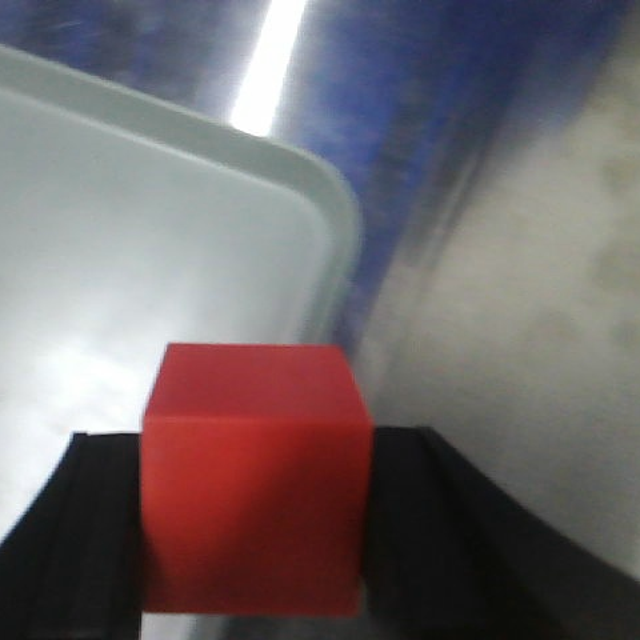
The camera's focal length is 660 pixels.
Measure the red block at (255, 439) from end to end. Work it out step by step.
Actual span ≈ 4.6 cm
Edge pixels: (254, 613), (257, 345)
Apparent span = √((257 - 254)² + (613 - 345)²) = 268 px
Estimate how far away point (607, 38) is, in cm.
27.4
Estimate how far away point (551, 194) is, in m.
0.260
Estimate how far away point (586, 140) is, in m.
0.265
